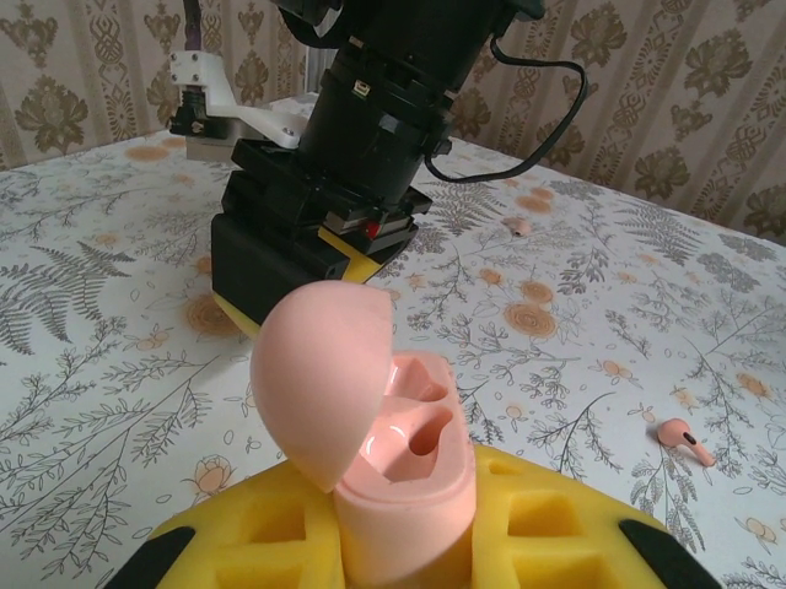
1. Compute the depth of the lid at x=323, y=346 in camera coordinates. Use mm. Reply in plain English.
Maybe 63 mm.
